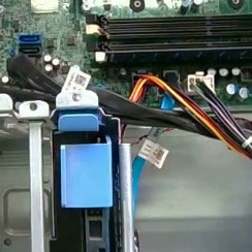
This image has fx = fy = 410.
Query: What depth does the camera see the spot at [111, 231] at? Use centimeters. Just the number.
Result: 17.2
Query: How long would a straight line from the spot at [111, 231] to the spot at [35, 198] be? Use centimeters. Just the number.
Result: 3.5
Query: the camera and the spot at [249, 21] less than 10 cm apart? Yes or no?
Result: No.
